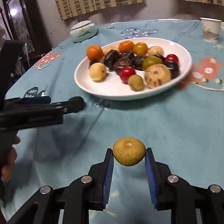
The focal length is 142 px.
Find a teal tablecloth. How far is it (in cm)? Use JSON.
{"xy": [212, 127], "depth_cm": 17.6}
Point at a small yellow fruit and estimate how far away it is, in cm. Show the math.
Location: (129, 154)
Edge pixels: (112, 151), (145, 151)
Apparent span = 145 - 112 = 33 px
Actual span ≈ 2.7 cm
Depth = focal length × actual span / apparent span = 142 × 2.7 / 33 = 11.6 cm
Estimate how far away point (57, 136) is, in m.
0.219
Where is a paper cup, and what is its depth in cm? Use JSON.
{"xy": [211, 29], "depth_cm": 32.4}
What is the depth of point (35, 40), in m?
1.200
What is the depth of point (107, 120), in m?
0.226
